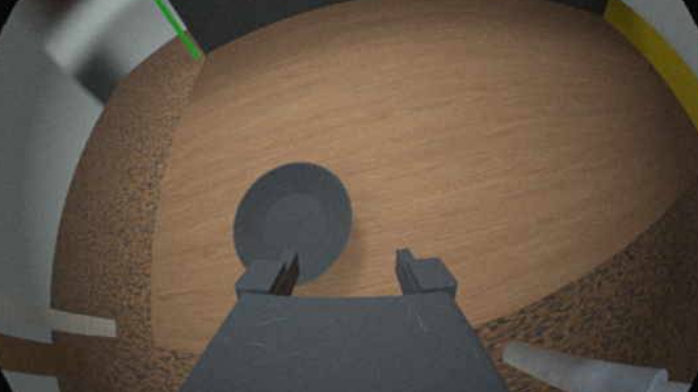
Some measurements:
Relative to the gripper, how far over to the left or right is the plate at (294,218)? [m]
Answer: Left 0.065 meters
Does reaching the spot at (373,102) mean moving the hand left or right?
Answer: Right
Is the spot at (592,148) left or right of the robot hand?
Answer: Right
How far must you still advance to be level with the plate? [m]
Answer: Around 0.129 meters
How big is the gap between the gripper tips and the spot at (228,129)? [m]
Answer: Around 0.356 meters
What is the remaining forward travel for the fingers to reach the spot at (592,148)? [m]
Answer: Around 0.109 meters
